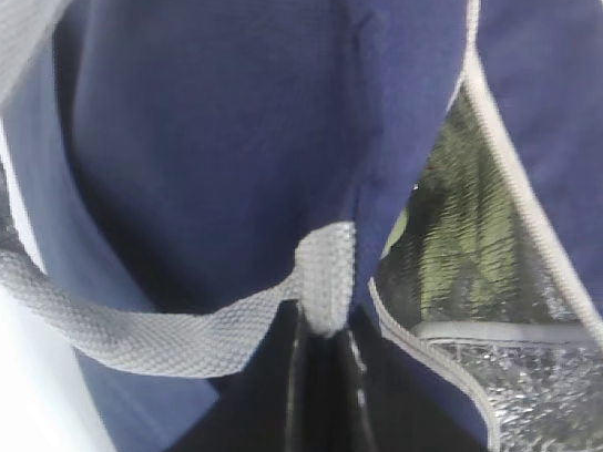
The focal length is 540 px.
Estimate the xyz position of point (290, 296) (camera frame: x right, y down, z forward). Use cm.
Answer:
(-0.2, 1.4, 10.9)

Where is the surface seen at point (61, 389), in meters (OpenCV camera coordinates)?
(-0.096, 0.065, 0.227)

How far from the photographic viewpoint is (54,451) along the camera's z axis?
22.2 cm

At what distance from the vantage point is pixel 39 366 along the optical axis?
0.22 meters

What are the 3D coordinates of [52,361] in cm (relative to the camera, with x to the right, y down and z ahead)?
(-10.0, 5.4, 22.7)

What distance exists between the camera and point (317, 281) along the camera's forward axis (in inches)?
4.00

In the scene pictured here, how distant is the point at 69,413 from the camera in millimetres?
227

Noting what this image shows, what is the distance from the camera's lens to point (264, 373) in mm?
87

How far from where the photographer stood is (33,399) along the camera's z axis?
22.1cm

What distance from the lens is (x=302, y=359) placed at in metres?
0.09

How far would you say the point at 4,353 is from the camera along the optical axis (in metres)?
0.22

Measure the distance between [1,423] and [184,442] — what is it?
0.18m

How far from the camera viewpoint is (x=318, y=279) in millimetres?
101
